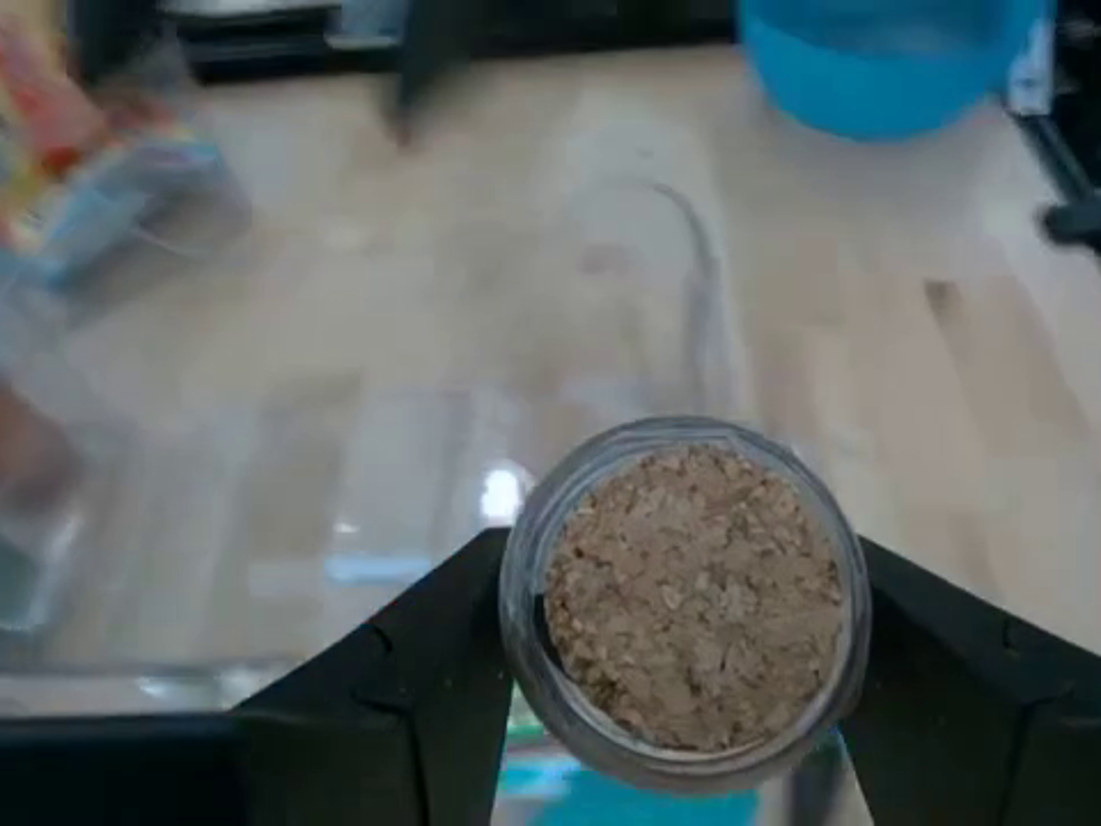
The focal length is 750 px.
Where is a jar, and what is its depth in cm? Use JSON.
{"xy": [668, 769], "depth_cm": 6.8}
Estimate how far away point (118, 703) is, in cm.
27.9
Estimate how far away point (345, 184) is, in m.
0.46
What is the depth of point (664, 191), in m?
0.43
